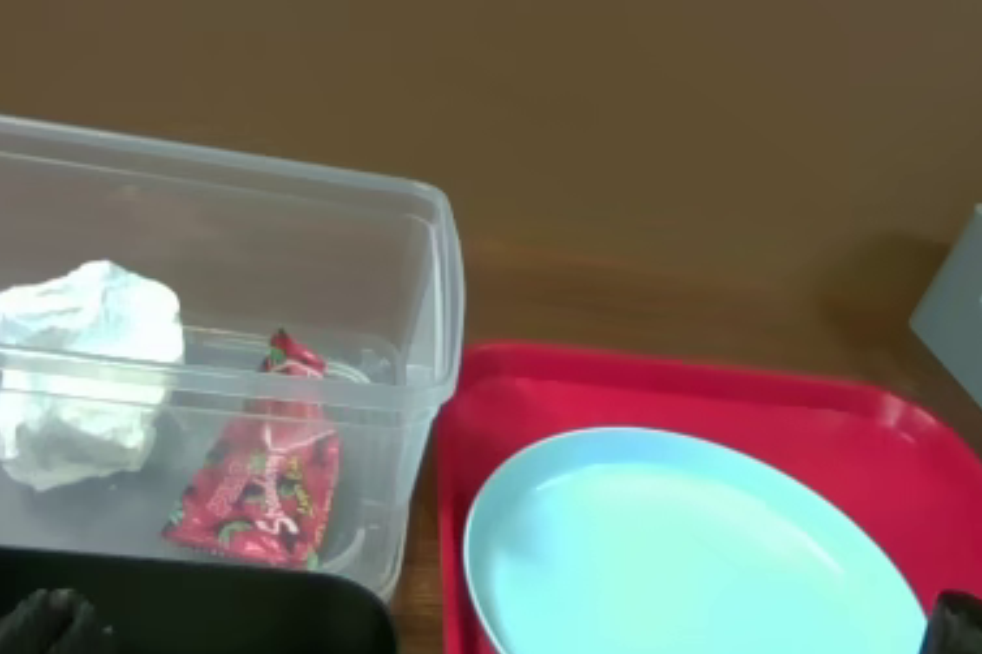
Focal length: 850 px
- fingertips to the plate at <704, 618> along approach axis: 18 centimeters
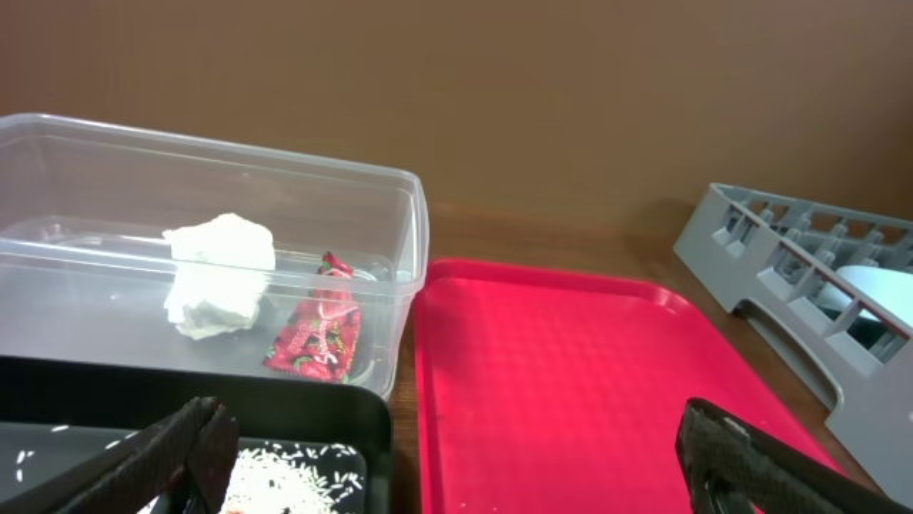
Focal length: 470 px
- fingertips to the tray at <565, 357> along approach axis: 25 centimeters
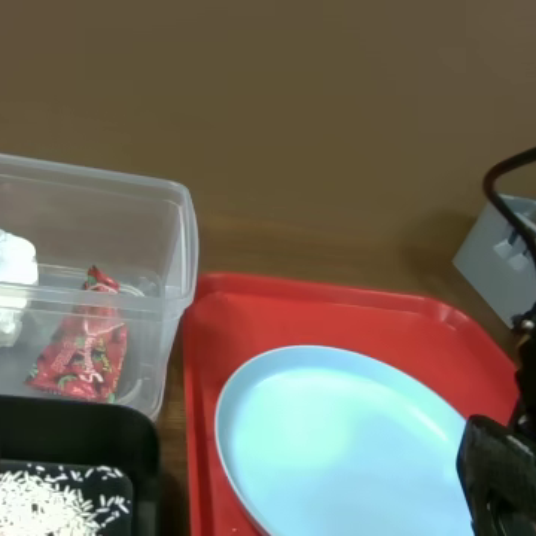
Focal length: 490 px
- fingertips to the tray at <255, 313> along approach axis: 31 centimeters
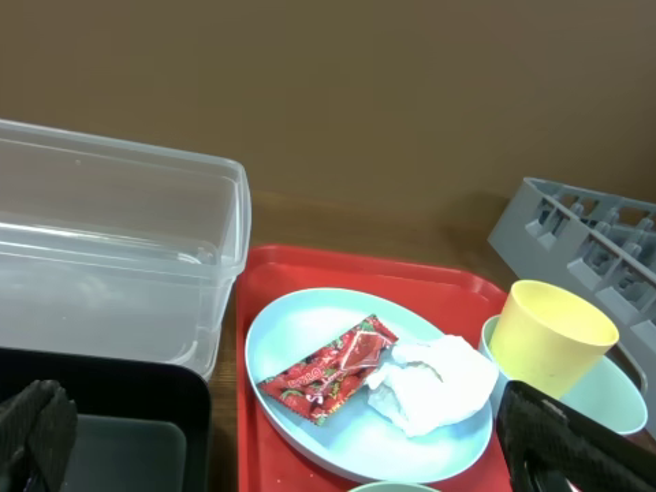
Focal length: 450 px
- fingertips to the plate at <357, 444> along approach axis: 13 centimeters
